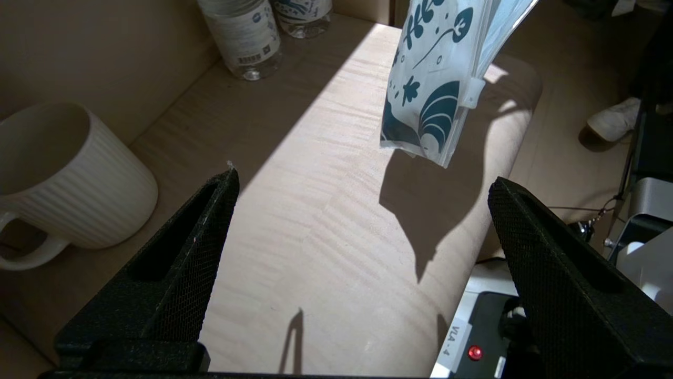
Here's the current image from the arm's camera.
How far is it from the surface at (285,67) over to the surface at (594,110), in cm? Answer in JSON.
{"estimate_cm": 132.9}

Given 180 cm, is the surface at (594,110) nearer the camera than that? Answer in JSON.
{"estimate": true}

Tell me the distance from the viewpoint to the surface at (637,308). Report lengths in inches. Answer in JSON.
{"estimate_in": 2.8}

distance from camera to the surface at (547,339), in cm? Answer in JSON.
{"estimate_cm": 8.6}

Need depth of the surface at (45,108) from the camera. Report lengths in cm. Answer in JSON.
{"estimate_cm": 26.7}

